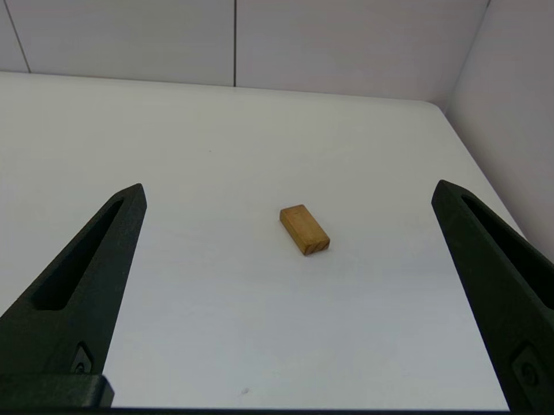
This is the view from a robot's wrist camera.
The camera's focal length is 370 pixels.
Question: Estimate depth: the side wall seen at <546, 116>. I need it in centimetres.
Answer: ~43.2 cm.

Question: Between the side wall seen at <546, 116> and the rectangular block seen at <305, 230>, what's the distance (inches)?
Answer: ~12.0 in.

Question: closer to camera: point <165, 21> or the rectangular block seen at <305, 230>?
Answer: The rectangular block seen at <305, 230>.

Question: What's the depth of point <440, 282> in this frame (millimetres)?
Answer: ~353 mm.

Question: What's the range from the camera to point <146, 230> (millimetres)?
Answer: ~373 mm.

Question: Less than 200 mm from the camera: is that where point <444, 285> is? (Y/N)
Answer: N.

